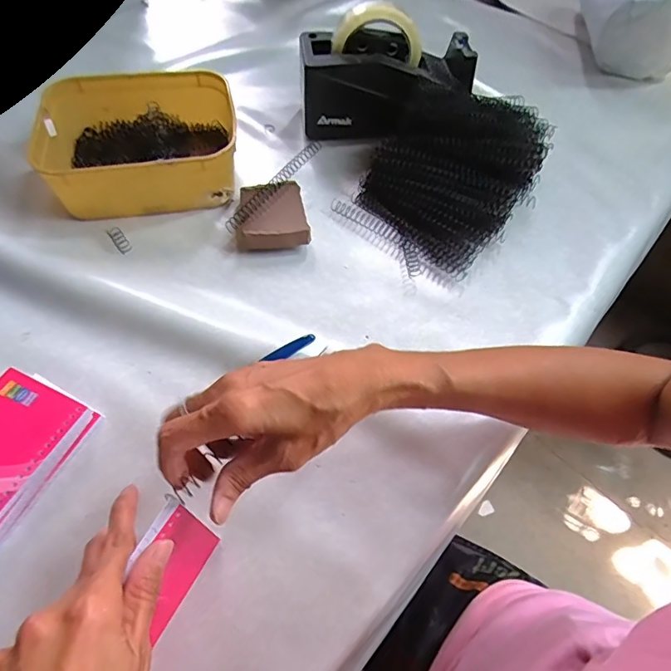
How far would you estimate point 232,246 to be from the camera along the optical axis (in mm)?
495

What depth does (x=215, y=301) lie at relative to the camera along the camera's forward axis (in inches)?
17.52

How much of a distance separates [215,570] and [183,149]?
1.513 feet

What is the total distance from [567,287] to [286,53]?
1.748 ft

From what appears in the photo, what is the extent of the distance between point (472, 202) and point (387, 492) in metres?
0.304

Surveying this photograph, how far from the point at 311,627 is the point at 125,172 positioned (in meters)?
0.420

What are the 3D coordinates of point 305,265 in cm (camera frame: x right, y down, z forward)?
(-3.1, -7.1, 48.7)

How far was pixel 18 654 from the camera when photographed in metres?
0.208

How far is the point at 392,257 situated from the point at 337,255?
56mm

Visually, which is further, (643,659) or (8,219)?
(8,219)

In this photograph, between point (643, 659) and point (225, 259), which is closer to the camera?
point (643, 659)

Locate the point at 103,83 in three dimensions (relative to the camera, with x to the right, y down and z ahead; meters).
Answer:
(-0.267, -0.290, 0.551)

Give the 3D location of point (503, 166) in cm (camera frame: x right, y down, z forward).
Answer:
(18.0, -18.1, 51.2)

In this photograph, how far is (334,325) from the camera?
441mm

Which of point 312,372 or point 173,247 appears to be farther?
point 173,247

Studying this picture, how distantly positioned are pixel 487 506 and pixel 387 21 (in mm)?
1068

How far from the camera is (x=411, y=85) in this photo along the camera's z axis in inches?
20.42

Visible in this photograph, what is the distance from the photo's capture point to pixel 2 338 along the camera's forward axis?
16.84 inches

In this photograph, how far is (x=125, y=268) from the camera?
47.1 centimetres

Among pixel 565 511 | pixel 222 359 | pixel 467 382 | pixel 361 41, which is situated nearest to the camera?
pixel 467 382

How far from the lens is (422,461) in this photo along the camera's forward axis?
0.372 m

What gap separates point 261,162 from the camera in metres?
0.619

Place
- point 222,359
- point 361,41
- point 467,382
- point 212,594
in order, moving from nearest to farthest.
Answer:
point 467,382, point 212,594, point 222,359, point 361,41
